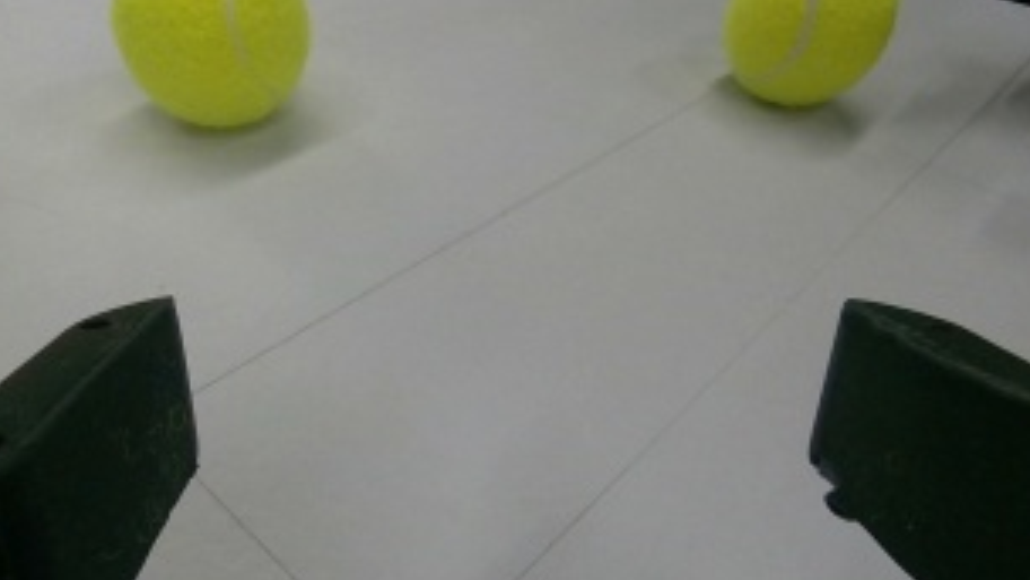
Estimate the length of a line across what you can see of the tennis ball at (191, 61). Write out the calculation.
Actual span ≈ 5.8 cm
Endpoints: (127, 61), (303, 61)
Apparent span = 303 - 127 = 176 px
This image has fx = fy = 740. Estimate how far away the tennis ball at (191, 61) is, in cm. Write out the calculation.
Depth = focal length · actual span / apparent span = 740 · 5.8 / 176 = 24.4 cm
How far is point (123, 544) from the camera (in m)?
0.081
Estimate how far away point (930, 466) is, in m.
0.079
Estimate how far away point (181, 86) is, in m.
0.244
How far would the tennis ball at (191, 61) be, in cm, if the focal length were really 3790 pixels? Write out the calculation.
Depth = focal length · actual span / apparent span = 3790 · 5.8 / 176 = 124.9 cm
